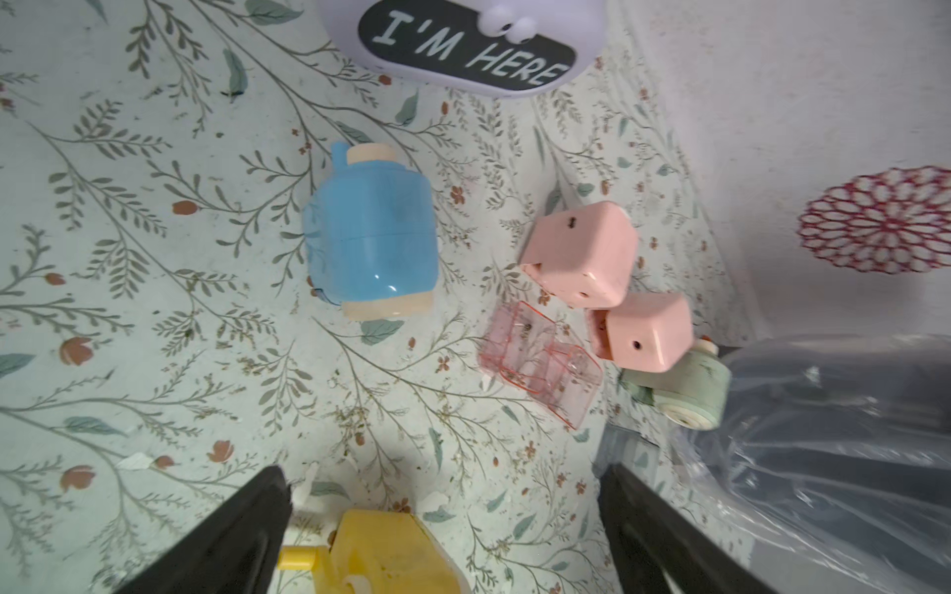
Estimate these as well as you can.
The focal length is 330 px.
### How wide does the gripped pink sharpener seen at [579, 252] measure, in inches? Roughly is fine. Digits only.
3

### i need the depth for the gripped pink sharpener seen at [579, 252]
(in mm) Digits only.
249

